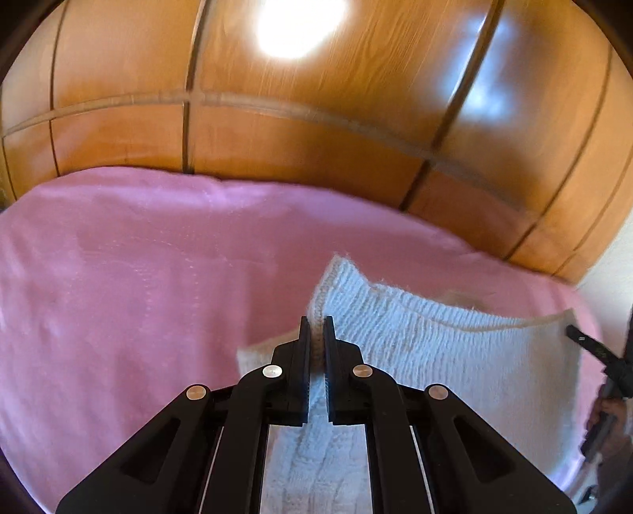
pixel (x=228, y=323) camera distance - 21.0 centimetres
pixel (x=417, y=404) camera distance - 6.5 centimetres
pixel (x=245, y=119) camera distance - 31.4 centimetres
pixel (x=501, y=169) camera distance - 35.0 centimetres
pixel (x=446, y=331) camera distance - 21.0 centimetres
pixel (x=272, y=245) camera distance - 28.9 centimetres
